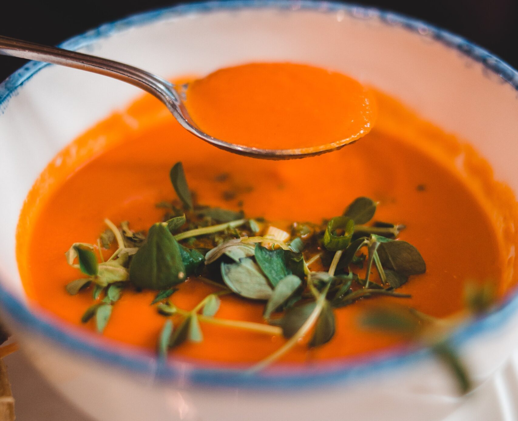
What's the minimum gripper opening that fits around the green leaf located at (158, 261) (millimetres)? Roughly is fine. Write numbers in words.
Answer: Fifteen millimetres
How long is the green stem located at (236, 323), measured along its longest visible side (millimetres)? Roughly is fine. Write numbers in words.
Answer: Twenty-four millimetres
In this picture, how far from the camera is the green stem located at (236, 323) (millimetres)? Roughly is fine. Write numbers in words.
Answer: One hundred sixty-seven millimetres
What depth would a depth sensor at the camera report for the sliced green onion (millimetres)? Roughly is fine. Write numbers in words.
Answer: One hundred eighty-eight millimetres
